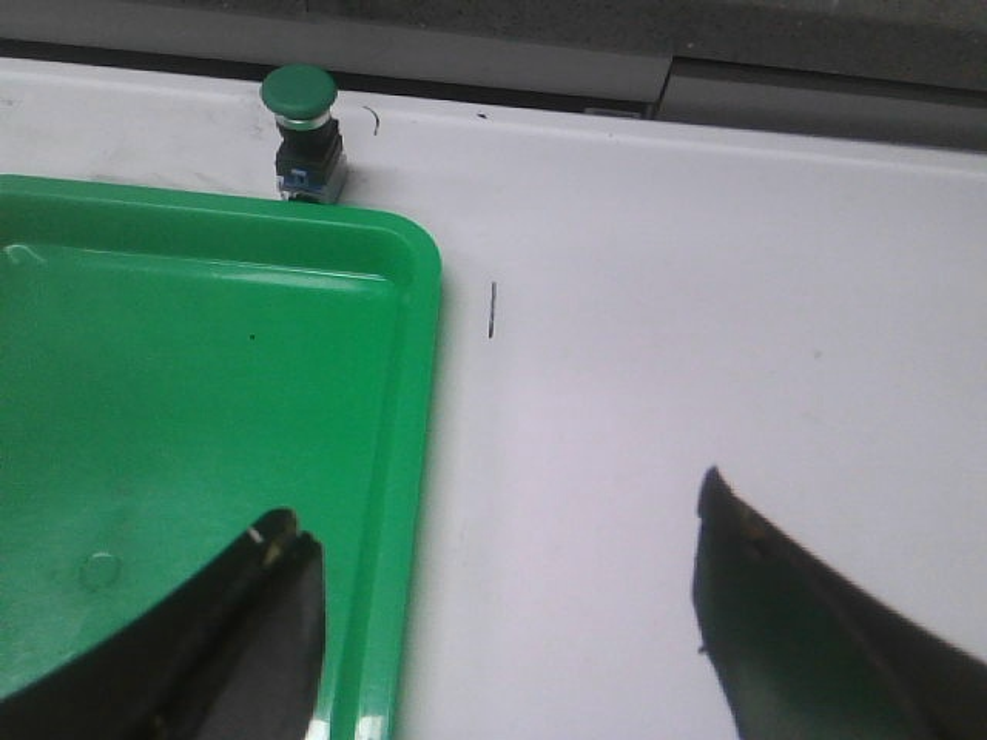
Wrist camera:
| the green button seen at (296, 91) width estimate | 3.7 cm |
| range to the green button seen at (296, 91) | 38.5 cm |
